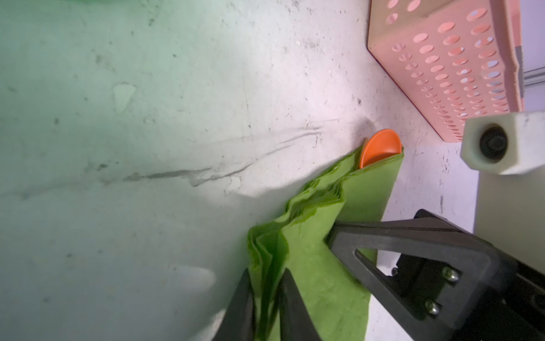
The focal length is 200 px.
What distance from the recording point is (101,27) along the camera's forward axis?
69mm

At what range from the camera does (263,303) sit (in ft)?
0.27

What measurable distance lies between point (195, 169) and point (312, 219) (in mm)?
67

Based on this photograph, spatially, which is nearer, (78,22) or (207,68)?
(78,22)

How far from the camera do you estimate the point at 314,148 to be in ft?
0.45

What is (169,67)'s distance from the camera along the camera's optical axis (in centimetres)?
8.3

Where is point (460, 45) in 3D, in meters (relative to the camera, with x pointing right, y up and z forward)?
(0.148, 0.092, 0.157)

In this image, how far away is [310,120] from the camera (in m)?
0.14

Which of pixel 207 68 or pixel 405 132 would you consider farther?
pixel 405 132

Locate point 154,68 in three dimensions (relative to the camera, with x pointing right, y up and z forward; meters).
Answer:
(-0.048, 0.039, 0.079)

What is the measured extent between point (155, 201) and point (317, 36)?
14.4 cm

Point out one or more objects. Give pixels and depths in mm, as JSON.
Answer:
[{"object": "orange spoon bowl", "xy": [380, 146], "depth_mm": 158}]

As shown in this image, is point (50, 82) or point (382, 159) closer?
point (50, 82)

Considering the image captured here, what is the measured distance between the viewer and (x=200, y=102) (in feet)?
0.29

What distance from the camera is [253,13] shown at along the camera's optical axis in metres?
0.11

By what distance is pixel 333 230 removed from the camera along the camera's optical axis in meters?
0.13
